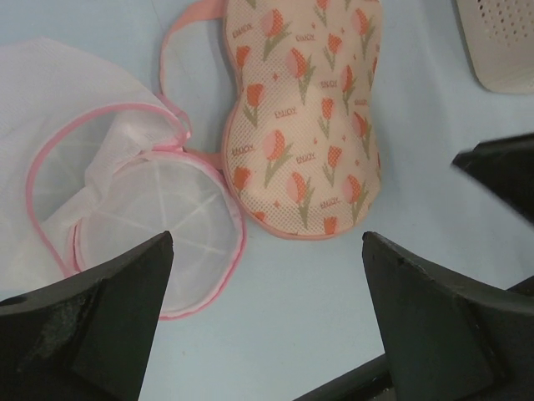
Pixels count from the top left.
The pink strap at column 206, row 14 right of the gripper? Reply YES or NO.

NO

Side offset from my fingertips to the laundry bag at column 98, row 177 (m)? Digits only. Positive means right.

-0.137

Moving forward 0.16 meters along where it's aimed, does the hand stay short of the laundry bag at column 98, row 177? Reply YES or NO.

NO

